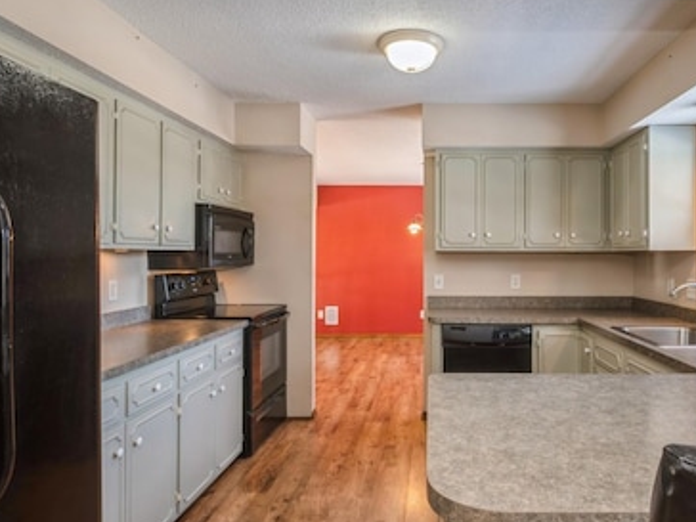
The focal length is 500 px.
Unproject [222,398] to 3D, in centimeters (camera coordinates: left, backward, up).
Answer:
(68, -308, -78)

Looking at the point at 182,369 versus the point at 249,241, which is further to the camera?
the point at 249,241

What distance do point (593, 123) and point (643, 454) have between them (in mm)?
3050

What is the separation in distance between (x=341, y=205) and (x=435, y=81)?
179 inches

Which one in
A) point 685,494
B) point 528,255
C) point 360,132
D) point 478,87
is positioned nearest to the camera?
point 685,494

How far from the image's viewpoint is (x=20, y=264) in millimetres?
1316

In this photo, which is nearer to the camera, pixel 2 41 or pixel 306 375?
pixel 2 41

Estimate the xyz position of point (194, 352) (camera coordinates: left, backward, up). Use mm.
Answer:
(736, -2705, -451)

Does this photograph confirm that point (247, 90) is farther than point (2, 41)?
Yes

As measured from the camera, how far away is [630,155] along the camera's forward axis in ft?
9.98

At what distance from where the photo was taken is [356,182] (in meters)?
7.31

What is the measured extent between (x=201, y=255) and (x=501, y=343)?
1.98 m

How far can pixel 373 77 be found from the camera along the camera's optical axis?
306 cm

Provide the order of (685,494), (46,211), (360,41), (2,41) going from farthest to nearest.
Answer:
(360,41), (2,41), (46,211), (685,494)

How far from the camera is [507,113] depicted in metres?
3.53

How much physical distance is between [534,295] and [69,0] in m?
3.25

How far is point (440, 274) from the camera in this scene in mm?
3846

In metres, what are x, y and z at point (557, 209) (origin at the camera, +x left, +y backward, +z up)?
(-1.56, -3.46, 0.38)

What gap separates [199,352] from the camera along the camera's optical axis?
2767 millimetres

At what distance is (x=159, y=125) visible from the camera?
2.93 metres

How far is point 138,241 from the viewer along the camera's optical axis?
9.04 feet

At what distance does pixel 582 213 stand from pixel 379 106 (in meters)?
1.71

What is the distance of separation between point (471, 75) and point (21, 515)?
9.11 feet
